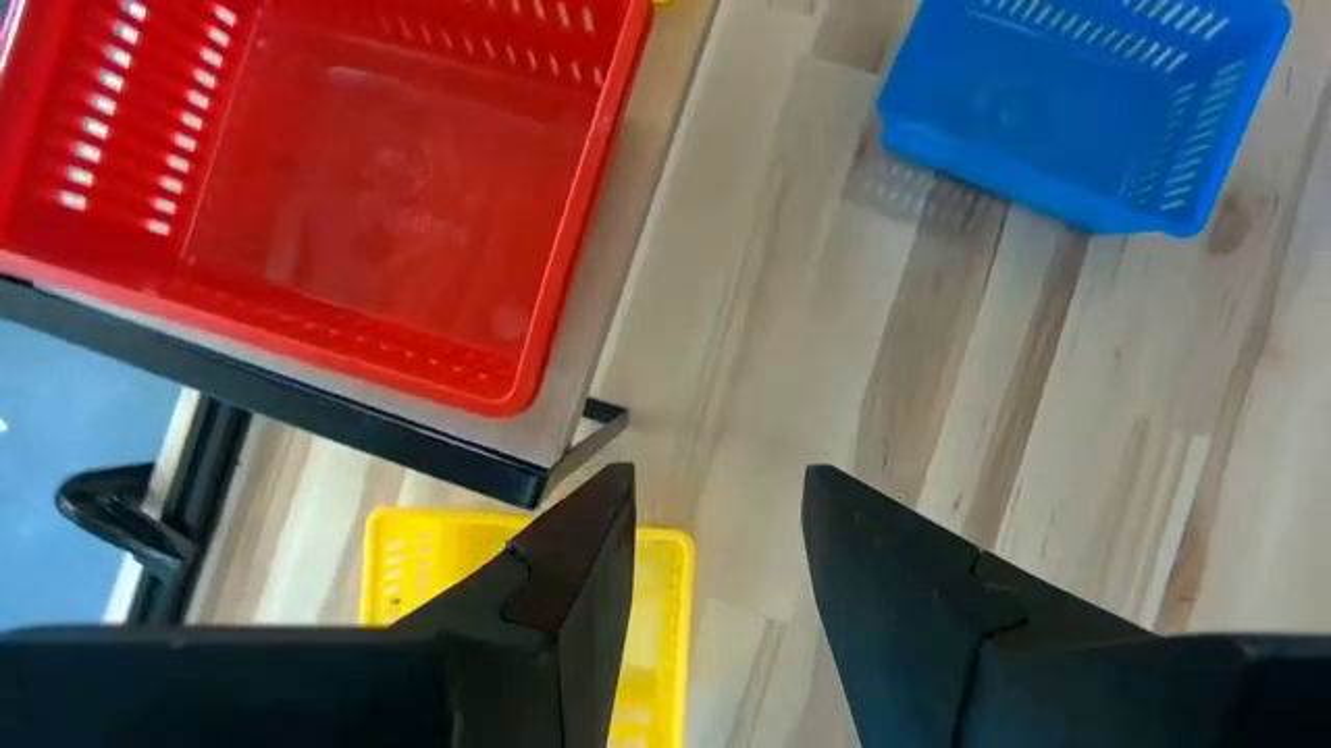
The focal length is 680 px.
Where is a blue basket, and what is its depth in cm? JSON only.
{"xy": [1074, 102], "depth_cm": 35.9}
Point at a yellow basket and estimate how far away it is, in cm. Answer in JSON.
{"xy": [431, 541], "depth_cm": 35.6}
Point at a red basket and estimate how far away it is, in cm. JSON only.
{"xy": [302, 169], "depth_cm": 22.5}
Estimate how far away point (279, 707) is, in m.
0.035
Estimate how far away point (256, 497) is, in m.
0.376
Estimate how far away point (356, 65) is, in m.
0.226
